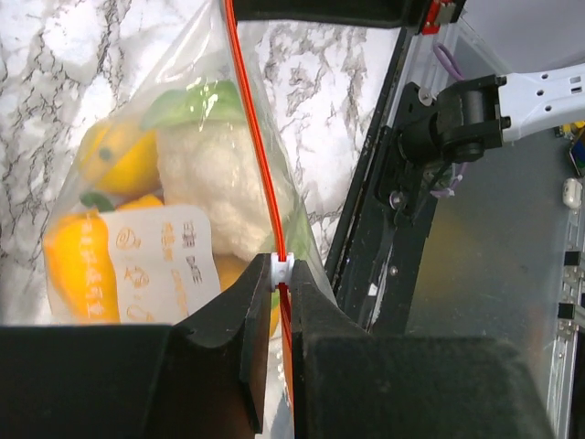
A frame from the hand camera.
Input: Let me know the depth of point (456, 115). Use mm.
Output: 408
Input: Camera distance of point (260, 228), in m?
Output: 0.204
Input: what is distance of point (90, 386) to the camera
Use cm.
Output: 3.1
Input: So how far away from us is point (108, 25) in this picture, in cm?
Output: 34.2
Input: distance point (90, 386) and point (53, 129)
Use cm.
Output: 35.4
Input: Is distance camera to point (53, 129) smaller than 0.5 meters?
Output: yes
